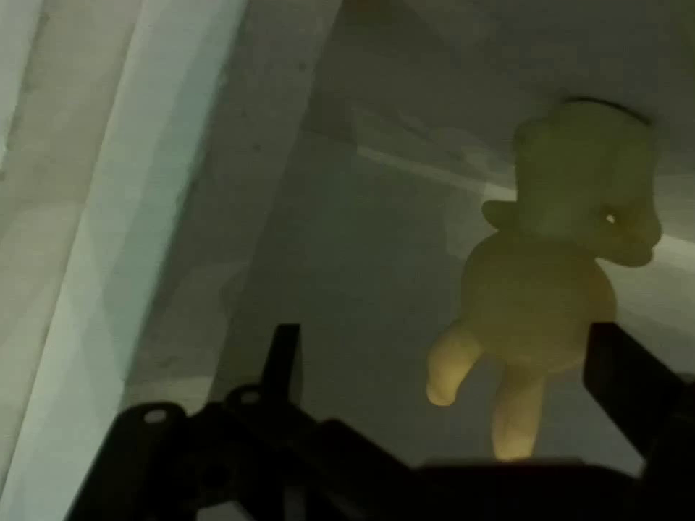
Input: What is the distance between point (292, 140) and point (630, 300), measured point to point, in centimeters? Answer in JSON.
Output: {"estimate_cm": 37}
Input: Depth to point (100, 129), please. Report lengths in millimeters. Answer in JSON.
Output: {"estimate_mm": 147}
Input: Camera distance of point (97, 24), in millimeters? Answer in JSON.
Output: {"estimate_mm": 139}
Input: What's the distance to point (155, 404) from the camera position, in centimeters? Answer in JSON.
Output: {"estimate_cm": 11}
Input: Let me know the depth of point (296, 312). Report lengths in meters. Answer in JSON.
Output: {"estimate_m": 0.59}
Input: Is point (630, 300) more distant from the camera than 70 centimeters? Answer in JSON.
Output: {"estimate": false}
